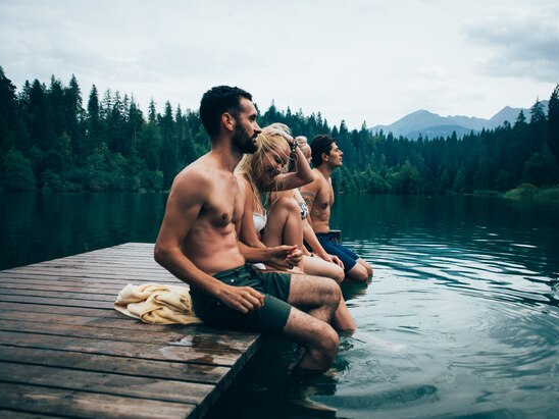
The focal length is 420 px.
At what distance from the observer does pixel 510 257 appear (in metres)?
10.7

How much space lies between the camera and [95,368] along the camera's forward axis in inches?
108

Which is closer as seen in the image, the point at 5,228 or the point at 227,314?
the point at 227,314

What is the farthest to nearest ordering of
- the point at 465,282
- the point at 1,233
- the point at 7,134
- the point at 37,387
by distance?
1. the point at 7,134
2. the point at 1,233
3. the point at 465,282
4. the point at 37,387

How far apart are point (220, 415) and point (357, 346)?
179 centimetres

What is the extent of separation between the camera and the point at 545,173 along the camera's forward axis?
239 ft

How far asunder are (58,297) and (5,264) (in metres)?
8.21

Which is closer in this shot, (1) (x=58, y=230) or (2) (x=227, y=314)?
(2) (x=227, y=314)

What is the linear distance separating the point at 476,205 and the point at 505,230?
28852mm

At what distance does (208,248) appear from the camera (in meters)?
3.34

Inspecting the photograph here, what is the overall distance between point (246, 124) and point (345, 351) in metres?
2.60

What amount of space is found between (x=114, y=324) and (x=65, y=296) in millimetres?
1390

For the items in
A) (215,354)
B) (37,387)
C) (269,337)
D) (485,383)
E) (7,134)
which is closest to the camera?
(37,387)

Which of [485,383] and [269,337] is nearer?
[485,383]

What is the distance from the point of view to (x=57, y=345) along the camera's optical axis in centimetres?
318

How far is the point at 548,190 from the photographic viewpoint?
63.4 metres

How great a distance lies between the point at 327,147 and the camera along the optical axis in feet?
25.1

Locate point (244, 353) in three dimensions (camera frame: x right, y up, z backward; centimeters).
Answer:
(-25, -104, -302)

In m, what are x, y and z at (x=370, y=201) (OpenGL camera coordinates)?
(12.54, 1.13, -56.79)

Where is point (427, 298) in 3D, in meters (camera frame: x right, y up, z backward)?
(2.44, -1.46, -6.78)

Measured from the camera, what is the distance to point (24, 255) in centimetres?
1257

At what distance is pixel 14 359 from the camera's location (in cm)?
289

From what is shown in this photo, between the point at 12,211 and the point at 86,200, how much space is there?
64.3 feet
